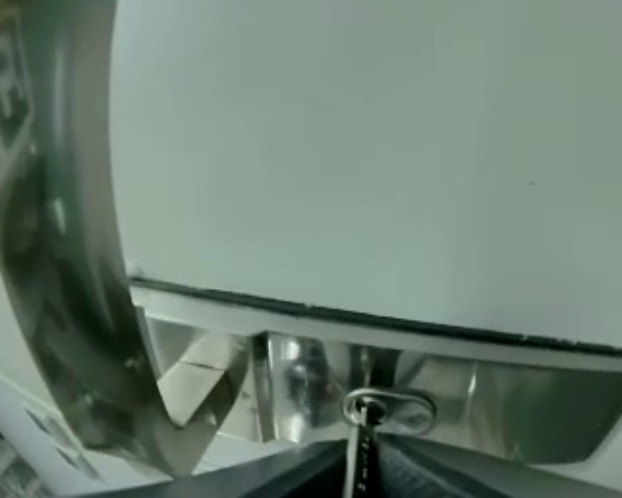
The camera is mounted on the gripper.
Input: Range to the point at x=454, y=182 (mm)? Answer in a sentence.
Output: From where the picture was taken, the point at x=454, y=182 is about 92 mm away.
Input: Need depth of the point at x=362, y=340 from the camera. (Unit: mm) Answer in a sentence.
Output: The range from the camera to the point at x=362, y=340 is 112 mm.
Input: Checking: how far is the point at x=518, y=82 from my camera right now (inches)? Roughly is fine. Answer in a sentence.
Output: The distance between the lens and the point at x=518, y=82 is 3 in.
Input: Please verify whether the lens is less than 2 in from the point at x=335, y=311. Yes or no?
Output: no
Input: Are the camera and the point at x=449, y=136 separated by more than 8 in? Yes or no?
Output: no
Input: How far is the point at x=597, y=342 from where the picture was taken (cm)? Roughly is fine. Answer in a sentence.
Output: The distance from the camera to the point at x=597, y=342 is 9 cm.
